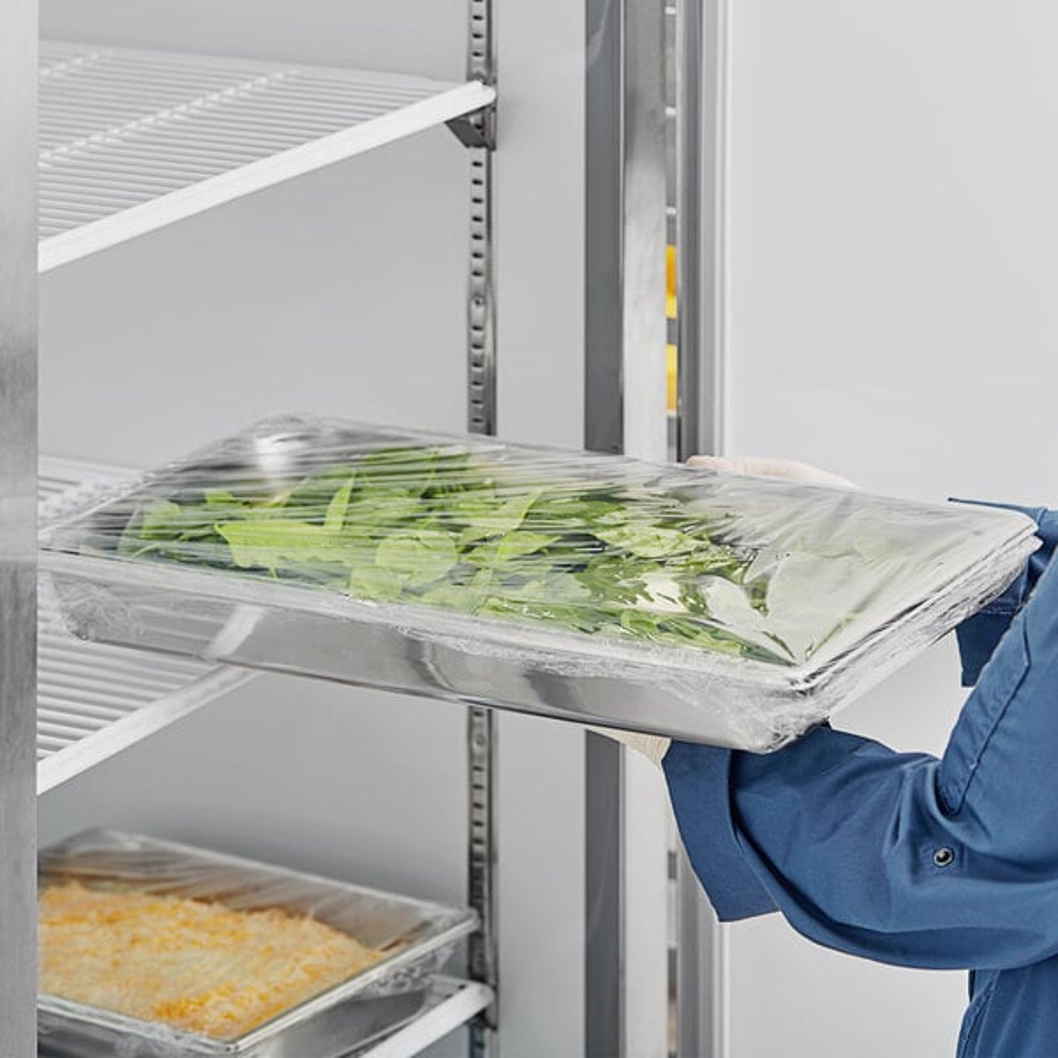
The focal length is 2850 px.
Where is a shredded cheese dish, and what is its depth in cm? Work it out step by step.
Pixel: (187, 960)
Endpoints: (43, 942), (378, 960)
Size in the image = sqrt((378 - 43)^2 + (960 - 942)^2) = 335 px
Physical size: about 21.5 cm
Depth = focal length * physical size / size in the image = 2850 * 21.5 / 335 = 182.9 cm
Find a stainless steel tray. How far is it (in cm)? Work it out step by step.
Pixel: (536, 651)
Endpoints: (43, 566), (1002, 588)
Size in the image = sqrt((1002 - 43)^2 + (588 - 566)^2) = 959 px
Physical size: about 49.7 cm
Depth = focal length * physical size / size in the image = 2850 * 49.7 / 959 = 147.7 cm
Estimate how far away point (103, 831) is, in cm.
200.1
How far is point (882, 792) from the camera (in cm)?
143.2
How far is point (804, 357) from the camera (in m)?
1.780
